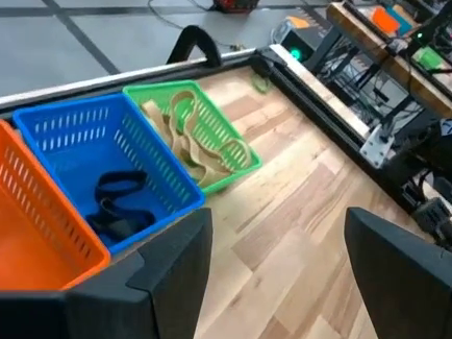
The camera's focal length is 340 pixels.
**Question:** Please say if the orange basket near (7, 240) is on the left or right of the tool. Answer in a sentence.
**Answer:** To center on the orange basket near (7, 240), the arm must translate left.

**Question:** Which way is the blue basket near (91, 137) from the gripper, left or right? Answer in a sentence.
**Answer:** The blue basket near (91, 137) is positioned to the gripper's left.

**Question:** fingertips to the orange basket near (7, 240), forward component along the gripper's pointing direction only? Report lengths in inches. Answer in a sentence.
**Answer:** The gripper's remaining advance to be level with the orange basket near (7, 240) is 5 in.

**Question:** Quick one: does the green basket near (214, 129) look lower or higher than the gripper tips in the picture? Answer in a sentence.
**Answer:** The green basket near (214, 129) is higher in the picture.

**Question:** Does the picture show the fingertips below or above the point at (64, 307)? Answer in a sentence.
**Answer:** In the picture, the fingertips are above the point at (64, 307).

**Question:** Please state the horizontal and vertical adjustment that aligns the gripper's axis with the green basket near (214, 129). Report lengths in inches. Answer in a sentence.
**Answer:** Aligning the claw with the green basket near (214, 129) in the tool frame takes 2 in left and 2 in down.

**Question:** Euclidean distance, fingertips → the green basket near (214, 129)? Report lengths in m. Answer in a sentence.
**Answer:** The gap from the gripper tips to the green basket near (214, 129) is around 0.35 m.

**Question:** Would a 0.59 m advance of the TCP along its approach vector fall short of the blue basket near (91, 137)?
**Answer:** No

